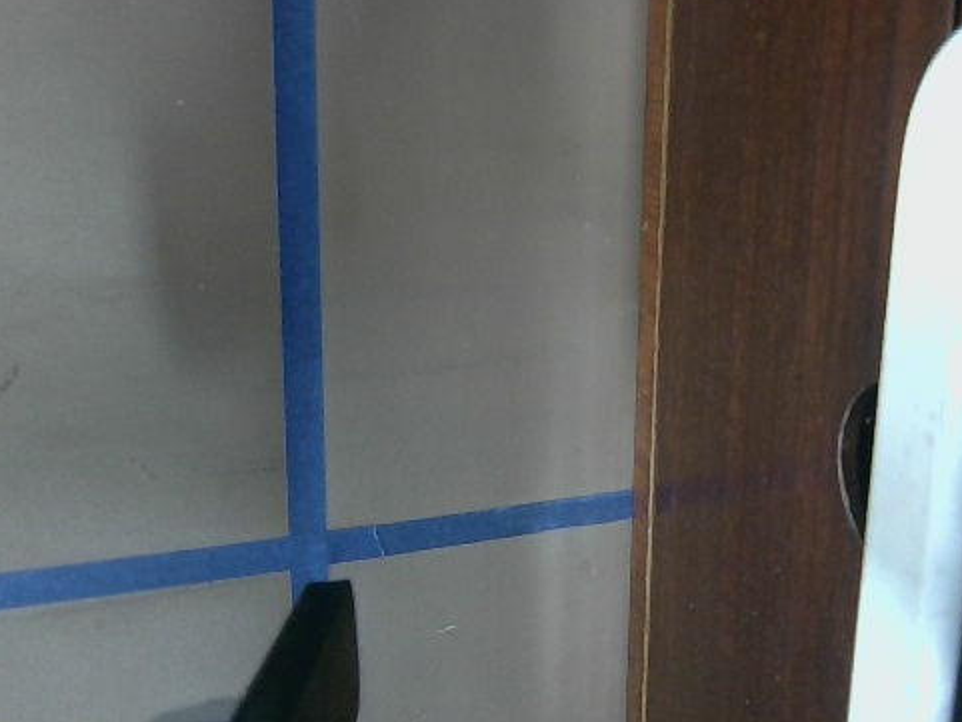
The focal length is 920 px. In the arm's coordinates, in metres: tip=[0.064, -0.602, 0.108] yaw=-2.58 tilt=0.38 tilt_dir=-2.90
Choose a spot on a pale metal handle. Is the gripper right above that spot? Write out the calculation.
Pale metal handle: pixel (935, 383)
Going straight down, the gripper lands at: (467, 391)
Error right in the image ~ 0.025 m
Error up in the image ~ 0.048 m
Image right, in the arm's axes = (cos(yaw), sin(yaw)) = (cos(-2.58), sin(-2.58)) = (-0.846, -0.533)
Image up, in the arm's axes = (-sin(yaw), cos(yaw)) = (0.533, -0.846)
Move = error right * image right + error up * image up = 0.025 * (-0.846, -0.533) + 0.048 * (0.533, -0.846) = (0.004, -0.054) m
Goal = tip + move = (0.064, -0.602) + (0.004, -0.054) = (0.068, -0.656) m
Distance to move = sqrt(0.004**2 + (-0.054)**2) = 0.054 m
Lined up (within 0.02 m)? 0.054 >= 0.02, so no
